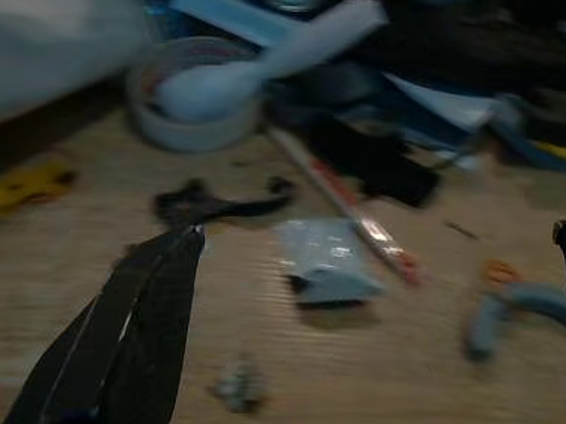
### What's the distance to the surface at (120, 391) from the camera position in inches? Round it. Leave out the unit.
3

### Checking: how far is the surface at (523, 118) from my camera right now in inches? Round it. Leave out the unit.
14

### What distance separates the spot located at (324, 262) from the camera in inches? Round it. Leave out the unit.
12

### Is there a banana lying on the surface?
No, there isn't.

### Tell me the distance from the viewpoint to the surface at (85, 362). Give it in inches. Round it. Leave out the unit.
3

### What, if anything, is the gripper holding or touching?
The gripper doesn't appear to be holding or touching anything.

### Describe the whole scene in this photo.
A blurry, dimly lit view shows a cluttered light-brown surface with a dark gripper finger at the lower left. A small pale, shiny packet-like item lies near the middle, with a slim white and red stick and some black items close by. Further back are a roll that looks like tape, a pale spoon-shaped object, and a jumble of blue and dark material.

